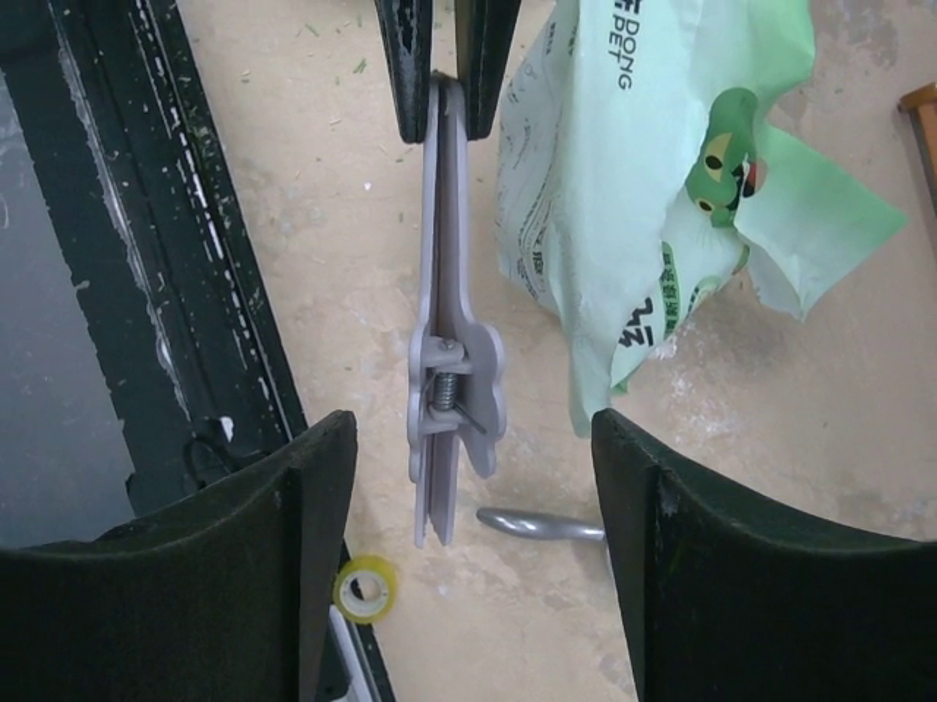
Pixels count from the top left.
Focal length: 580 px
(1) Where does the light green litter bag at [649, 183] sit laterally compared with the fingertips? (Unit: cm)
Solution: 7.9 cm right, approximately.
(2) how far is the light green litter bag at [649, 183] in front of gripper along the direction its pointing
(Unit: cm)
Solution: About 14.3 cm.
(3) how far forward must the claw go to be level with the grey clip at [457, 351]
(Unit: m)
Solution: Around 0.014 m forward.
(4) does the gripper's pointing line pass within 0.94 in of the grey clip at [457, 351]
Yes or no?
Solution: Yes
